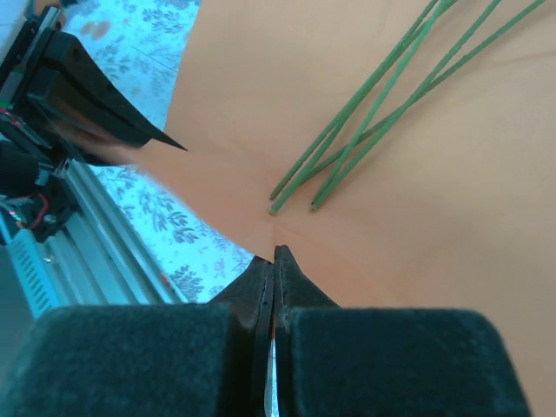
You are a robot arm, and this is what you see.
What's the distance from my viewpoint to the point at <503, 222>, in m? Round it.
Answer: 0.24
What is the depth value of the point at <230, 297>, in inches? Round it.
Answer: 3
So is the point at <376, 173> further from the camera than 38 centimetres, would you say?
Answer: no
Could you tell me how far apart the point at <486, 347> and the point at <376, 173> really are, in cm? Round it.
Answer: 27
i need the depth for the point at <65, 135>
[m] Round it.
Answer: 0.24
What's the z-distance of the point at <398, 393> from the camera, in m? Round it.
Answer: 0.03
